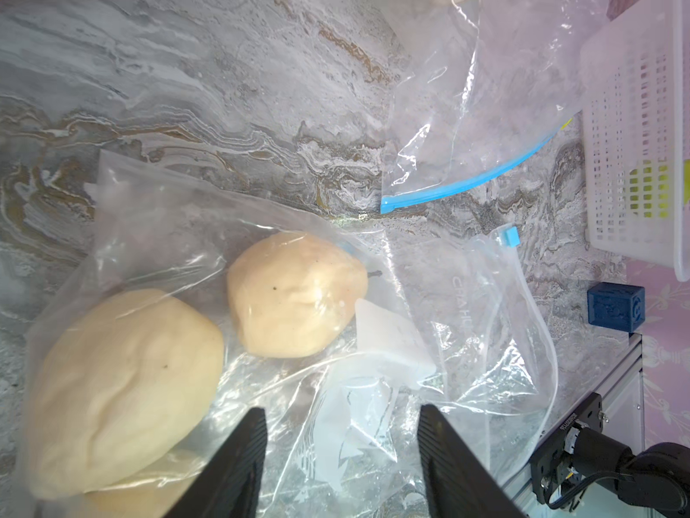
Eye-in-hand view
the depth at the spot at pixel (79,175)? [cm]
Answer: 15.9 cm or so.
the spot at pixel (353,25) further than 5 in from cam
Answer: yes
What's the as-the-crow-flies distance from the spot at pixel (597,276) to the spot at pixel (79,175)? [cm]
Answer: Looks like 65.9 cm.
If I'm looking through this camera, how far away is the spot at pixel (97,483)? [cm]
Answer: The spot at pixel (97,483) sits about 12.3 cm away.
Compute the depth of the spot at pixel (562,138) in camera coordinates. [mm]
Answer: Roughly 409 mm from the viewpoint.
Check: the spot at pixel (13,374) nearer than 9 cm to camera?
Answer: no
